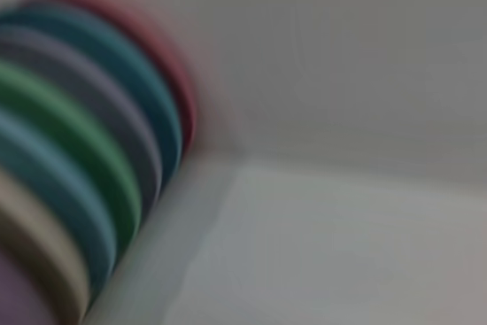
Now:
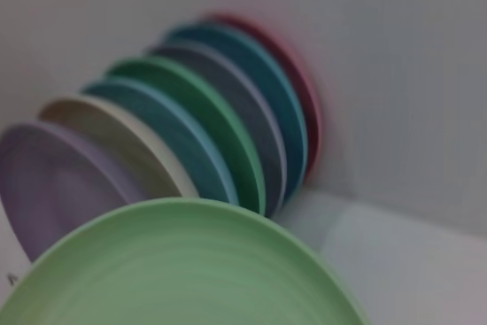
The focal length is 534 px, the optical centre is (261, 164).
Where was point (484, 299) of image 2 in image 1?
[386, 266]
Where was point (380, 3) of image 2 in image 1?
out of view
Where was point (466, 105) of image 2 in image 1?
[338, 70]
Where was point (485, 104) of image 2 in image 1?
[357, 66]
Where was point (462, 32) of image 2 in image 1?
out of view
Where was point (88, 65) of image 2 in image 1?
out of view
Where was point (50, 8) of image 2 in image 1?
out of view
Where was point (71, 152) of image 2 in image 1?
out of view
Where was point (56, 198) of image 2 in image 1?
out of view
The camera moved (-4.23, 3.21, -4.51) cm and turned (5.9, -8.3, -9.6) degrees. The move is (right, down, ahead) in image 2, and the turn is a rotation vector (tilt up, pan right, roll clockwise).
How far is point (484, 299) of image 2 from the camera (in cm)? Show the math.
Same point in image 1: (386, 266)
Lens distortion: small
Corrected for the turn = (386, 266) rotated by (-5.9, 8.3, 9.6) degrees = (450, 358)
Parallax in y = 358 - 299 = 59 px
Pixels from centre = 358 - 164 = 194 px
Depth = (focal length × move down - pixels from centre × move ahead) / parallax = (534 × 3.21 - 194 × (-4.51)) / 59 = (1714.14 - (-874.94)) / 59 = 2589.08 / 59 = 43.9 cm
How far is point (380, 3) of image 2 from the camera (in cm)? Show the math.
Same point in image 1: out of view, so can't triangulate
Depth by eye ≈ 40.1 cm
